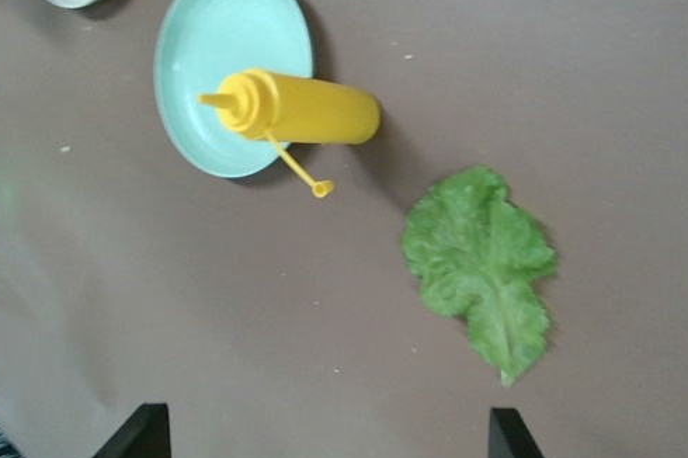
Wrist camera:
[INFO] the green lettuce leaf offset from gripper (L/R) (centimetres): 9.5 to the right
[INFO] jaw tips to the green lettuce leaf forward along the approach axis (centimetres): 25.8
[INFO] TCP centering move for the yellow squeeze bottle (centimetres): 5.6 to the left, then 11.1 up
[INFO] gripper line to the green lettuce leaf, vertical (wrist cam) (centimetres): 0.7 up
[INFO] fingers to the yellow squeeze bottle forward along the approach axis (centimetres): 19.4
